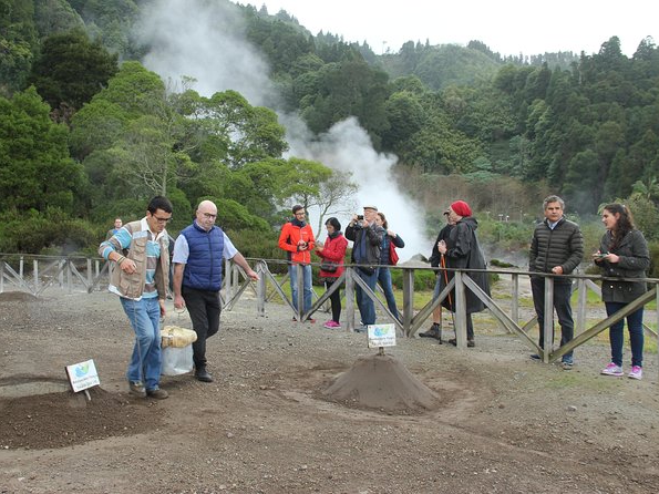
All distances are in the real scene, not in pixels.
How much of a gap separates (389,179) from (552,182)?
16.0m

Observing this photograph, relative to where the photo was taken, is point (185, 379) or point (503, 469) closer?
point (503, 469)

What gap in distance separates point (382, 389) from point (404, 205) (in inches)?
2108

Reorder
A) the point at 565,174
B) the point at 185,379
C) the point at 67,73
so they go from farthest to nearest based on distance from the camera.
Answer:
the point at 565,174 → the point at 67,73 → the point at 185,379

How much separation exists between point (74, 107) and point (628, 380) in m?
38.4

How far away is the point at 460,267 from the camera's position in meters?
8.17

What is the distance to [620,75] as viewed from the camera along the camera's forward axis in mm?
69964

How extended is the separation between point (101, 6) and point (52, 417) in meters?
80.3

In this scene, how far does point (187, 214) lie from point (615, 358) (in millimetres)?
24721

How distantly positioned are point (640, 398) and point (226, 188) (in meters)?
27.5

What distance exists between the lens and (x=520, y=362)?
7.13 metres

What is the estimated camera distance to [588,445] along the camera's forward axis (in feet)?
15.1

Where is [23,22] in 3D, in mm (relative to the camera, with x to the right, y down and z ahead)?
(-19211, -14097, 40727)

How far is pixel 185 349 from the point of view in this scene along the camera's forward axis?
6.28 metres

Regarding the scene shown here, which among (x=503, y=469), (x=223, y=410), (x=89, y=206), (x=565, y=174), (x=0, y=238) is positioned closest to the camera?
(x=503, y=469)

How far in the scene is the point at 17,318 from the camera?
10.8 meters

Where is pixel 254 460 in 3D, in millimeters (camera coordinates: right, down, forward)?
(-483, 1366, 4189)

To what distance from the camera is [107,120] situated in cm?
3046

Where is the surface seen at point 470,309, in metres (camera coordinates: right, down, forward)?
(1.69, 0.75, 7.92)

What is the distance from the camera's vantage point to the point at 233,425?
16.1 ft

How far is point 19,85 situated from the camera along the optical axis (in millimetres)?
38959

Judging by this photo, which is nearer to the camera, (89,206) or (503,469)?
(503,469)

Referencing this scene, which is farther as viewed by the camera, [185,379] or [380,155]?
[380,155]
